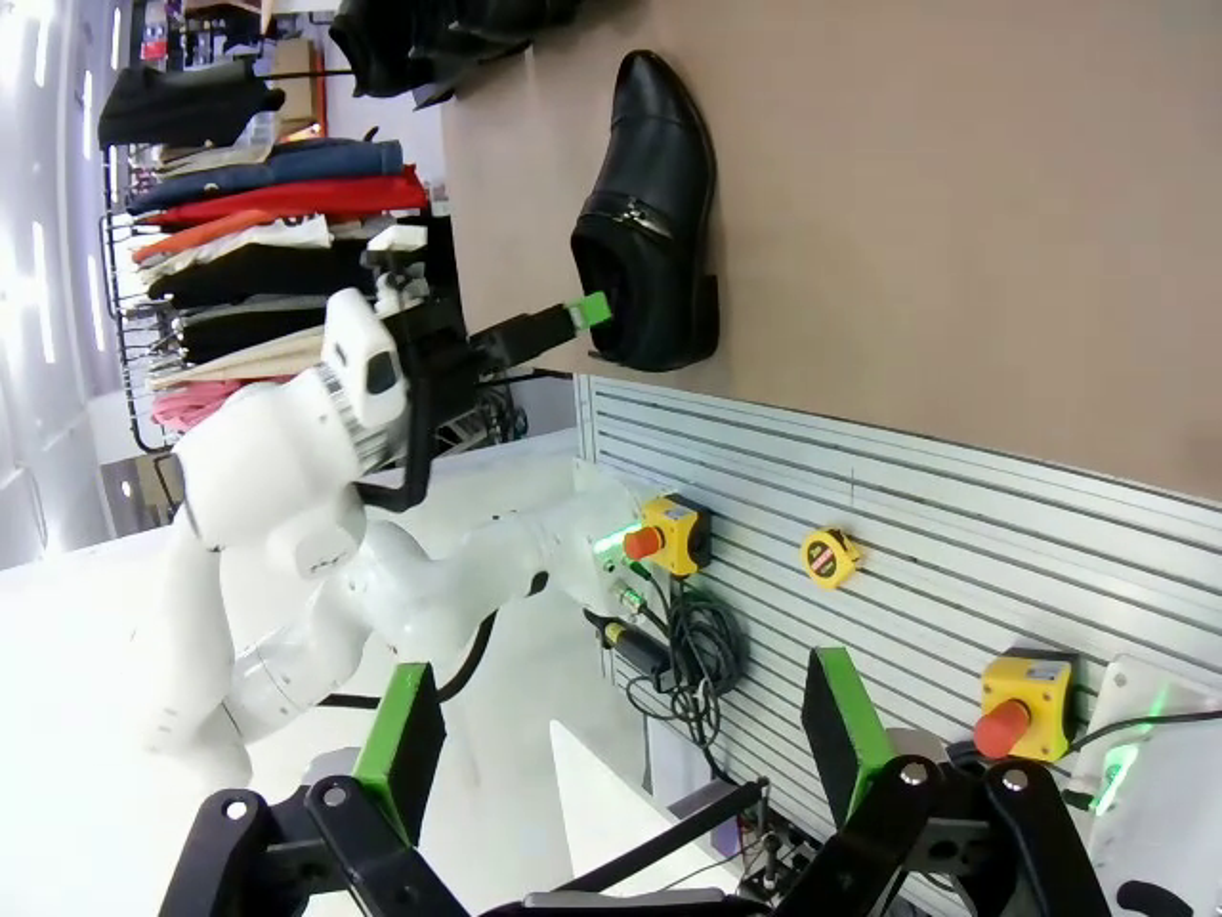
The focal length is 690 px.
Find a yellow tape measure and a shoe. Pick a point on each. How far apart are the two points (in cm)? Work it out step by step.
Yellow tape measure: at (829, 554), depth ≈ 68.0 cm
Shoe: at (642, 224), depth ≈ 50.4 cm
Offset in the image plane ≈ 33.7 cm
Depth offset = 68.0 - 50.4 = 17.6 cm
Total distance = sqrt(offset in the image plane^2 + depth offset^2) = sqrt(33.7^2 + 17.6^2) = 38.0 cm
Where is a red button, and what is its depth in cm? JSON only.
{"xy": [999, 730], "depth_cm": 45.1}
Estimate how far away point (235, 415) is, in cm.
42.3
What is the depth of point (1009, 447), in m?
0.374
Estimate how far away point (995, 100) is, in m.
0.314
